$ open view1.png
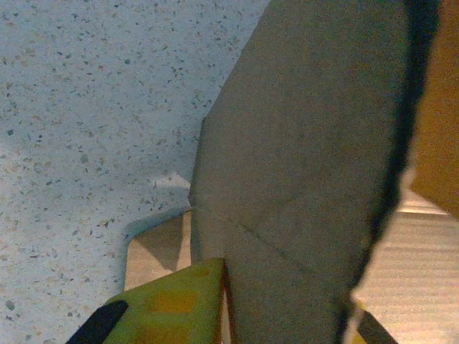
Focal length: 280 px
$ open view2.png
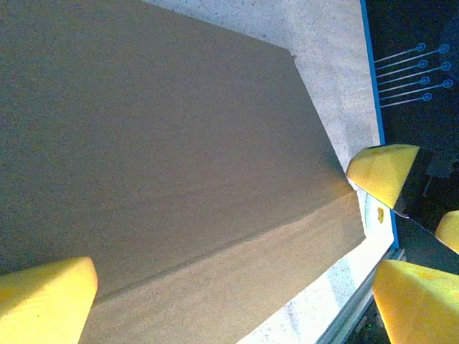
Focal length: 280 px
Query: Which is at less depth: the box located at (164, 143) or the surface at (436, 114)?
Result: the box located at (164, 143)
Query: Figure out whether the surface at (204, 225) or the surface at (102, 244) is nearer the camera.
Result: the surface at (102, 244)
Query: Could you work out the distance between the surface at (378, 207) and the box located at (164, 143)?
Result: approximately 55.5 centimeters
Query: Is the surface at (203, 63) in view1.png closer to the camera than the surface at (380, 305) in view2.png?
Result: no
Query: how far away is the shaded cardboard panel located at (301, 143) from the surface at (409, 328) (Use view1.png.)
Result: approximately 23.2 centimeters
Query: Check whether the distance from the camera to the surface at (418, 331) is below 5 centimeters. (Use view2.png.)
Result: no
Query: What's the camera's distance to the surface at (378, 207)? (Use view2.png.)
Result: approximately 57.4 centimeters
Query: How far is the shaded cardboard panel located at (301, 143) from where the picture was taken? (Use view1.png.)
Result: approximately 6.4 centimeters
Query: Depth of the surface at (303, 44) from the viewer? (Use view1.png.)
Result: approximately 7.0 centimeters
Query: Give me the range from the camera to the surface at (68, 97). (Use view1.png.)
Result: approximately 15.6 centimeters
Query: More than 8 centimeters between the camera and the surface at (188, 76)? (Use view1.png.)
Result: yes
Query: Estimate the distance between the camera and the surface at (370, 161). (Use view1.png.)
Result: approximately 4.6 centimeters
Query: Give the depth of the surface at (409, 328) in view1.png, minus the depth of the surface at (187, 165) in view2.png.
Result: 6.5 centimeters
